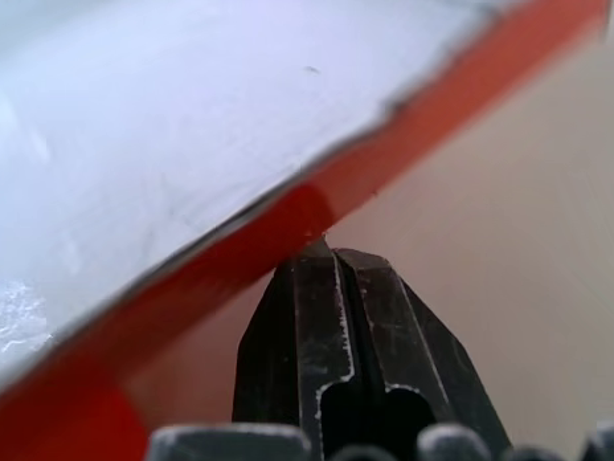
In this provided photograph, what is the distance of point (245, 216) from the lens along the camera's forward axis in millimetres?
67

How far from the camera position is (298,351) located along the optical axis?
63mm

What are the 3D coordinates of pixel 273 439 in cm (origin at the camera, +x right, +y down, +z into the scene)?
(-0.3, 2.1, 5.3)

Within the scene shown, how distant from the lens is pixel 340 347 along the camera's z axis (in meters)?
0.064

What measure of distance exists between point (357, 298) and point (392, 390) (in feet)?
0.047

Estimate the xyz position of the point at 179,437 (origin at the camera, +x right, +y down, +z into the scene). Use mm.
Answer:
(-12, 20, 50)

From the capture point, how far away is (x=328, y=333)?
0.066 meters

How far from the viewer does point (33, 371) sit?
0.076 m

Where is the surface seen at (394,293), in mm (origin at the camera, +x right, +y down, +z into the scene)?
(13, 9, 74)

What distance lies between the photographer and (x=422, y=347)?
0.068 metres

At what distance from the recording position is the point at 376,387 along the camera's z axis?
63mm

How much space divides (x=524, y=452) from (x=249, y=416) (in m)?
0.030

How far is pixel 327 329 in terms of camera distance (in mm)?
66

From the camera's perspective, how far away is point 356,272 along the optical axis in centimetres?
7.6
